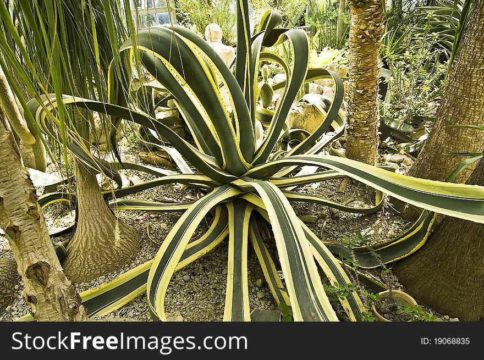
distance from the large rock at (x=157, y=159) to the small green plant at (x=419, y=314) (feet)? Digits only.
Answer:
7.6
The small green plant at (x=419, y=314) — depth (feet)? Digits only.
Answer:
6.6
